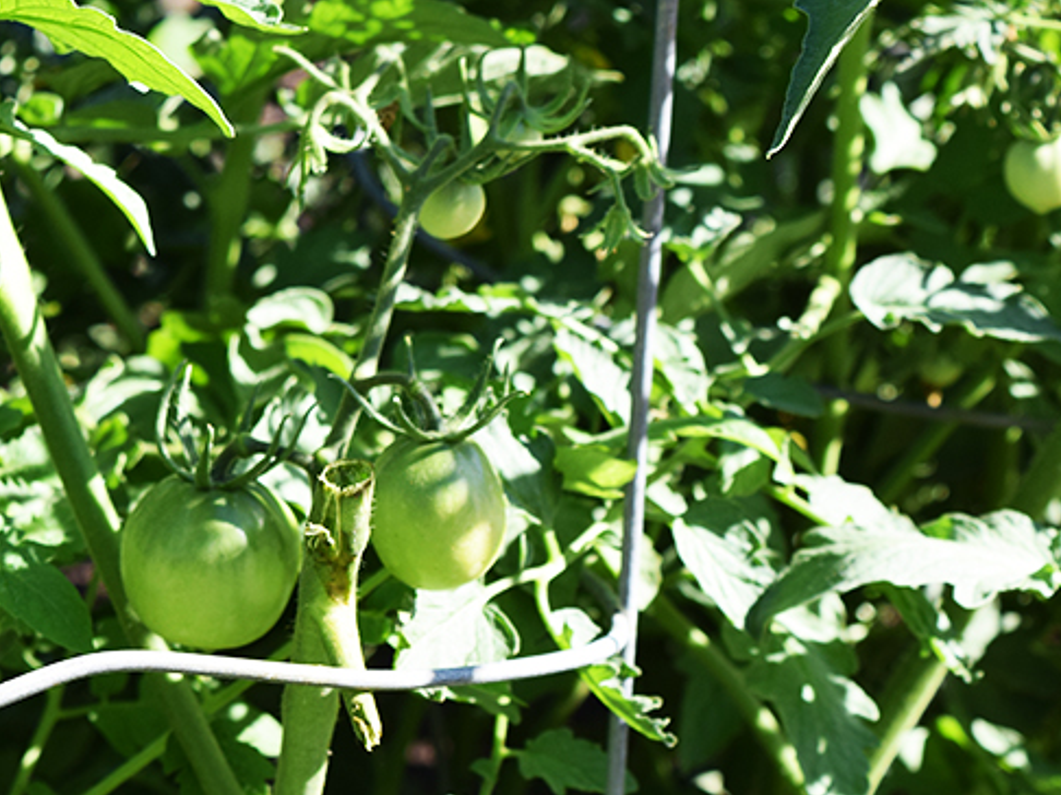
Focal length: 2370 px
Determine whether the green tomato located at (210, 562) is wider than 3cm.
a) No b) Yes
b) Yes
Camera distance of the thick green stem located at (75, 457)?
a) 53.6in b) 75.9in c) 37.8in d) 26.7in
d) 26.7in
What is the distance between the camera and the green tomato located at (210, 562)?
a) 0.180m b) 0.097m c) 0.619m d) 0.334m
c) 0.619m
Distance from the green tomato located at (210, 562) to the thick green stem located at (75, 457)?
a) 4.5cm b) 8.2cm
b) 8.2cm
